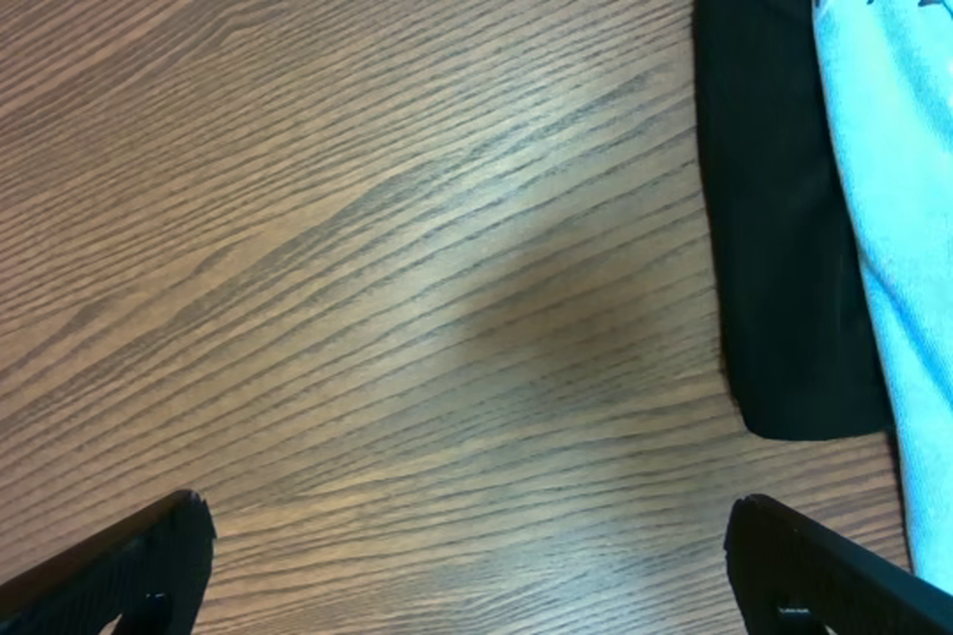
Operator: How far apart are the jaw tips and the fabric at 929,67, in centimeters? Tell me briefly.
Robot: The fabric at 929,67 sits 22.8 centimeters from the gripper's fingertips.
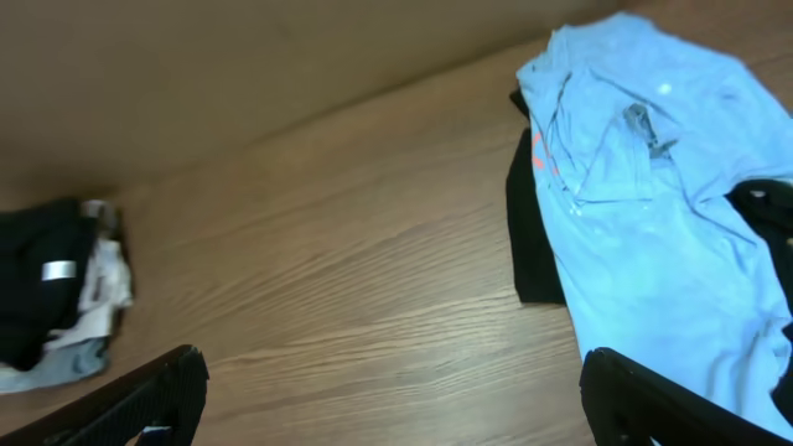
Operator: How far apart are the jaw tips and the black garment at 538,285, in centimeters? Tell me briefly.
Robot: The black garment at 538,285 sits 44.9 centimeters from the gripper's fingertips.
